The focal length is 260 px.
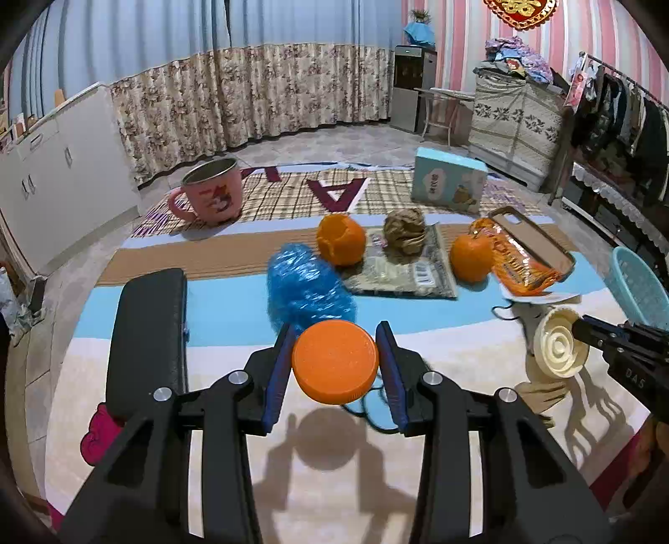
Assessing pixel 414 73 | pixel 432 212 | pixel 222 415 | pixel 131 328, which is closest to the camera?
pixel 222 415

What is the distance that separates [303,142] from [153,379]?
2.29 meters

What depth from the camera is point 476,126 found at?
1.75m

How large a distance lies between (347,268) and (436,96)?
107.32 inches

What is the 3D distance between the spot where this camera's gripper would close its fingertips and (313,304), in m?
0.06

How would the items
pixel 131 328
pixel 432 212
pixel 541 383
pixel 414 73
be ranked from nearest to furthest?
pixel 541 383 < pixel 131 328 < pixel 432 212 < pixel 414 73

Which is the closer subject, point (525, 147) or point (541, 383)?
point (541, 383)

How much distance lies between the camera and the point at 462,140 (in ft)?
7.26

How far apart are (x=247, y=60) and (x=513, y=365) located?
2.48 m

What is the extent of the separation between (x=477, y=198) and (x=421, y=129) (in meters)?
2.62

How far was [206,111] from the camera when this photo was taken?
1.66 metres

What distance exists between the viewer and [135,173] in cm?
152.1

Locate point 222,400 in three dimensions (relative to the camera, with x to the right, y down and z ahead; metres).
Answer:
(-0.032, 0.038, 0.061)

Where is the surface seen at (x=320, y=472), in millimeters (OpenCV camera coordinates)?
(-9, 127, 122)

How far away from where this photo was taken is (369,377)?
3.80 inches

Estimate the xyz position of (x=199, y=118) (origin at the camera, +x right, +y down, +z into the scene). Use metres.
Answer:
(-1.111, -1.222, 1.670)

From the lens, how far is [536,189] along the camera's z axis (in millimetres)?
1574

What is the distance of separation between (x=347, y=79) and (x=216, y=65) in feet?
4.50

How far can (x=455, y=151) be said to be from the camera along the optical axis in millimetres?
2073

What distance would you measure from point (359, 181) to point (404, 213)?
7.02 inches

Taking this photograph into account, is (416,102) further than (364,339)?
Yes

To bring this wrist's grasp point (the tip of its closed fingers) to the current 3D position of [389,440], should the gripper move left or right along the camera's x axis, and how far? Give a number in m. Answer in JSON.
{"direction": "right", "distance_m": 0.036}

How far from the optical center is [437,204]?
35.9cm

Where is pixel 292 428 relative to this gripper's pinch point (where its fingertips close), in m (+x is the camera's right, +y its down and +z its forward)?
(-0.027, 0.072, 0.014)

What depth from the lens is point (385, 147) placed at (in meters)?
2.05

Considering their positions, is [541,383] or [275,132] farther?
[275,132]

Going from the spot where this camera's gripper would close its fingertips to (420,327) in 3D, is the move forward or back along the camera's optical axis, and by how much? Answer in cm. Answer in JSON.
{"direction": "forward", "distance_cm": 7.3}
